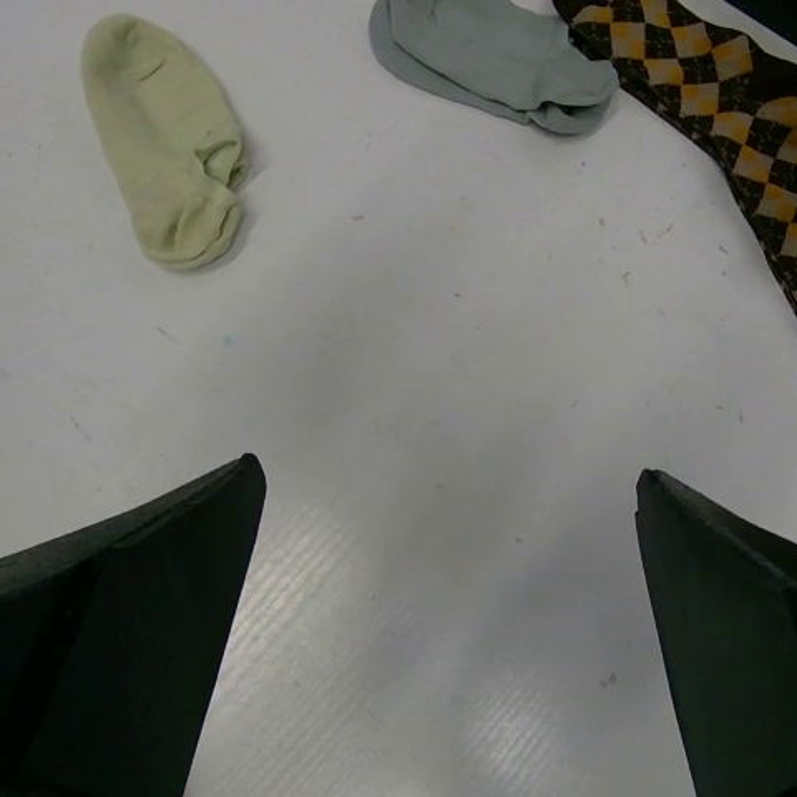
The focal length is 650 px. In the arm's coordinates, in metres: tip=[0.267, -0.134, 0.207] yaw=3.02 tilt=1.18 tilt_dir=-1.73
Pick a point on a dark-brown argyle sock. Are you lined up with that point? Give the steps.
Dark-brown argyle sock: pixel (739, 100)
Where the gripper would land if lowered straight down: (428, 548)
Offset right in the picture ≈ 0.192 m
Offset up in the picture ≈ 0.289 m
Picture right, in the arm's axes = (cos(yaw), sin(yaw)) = (cos(3.02), sin(3.02)) = (-0.993, 0.121)
Picture up, in the arm's axes = (-sin(yaw), cos(yaw)) = (-0.121, -0.993)
Move = offset right × picture right + offset up × picture up = 0.192 × (-0.993, 0.121) + 0.289 × (-0.121, -0.993) = (-0.226, -0.264) m
New position = tip + move = (0.267, -0.134) + (-0.226, -0.264) = (0.041, -0.398) m
Length of the move = √((-0.226)² + (-0.264)²) = 0.348 m
Lined up (within 0.02 m)? 0.348 ≥ 0.02, so no
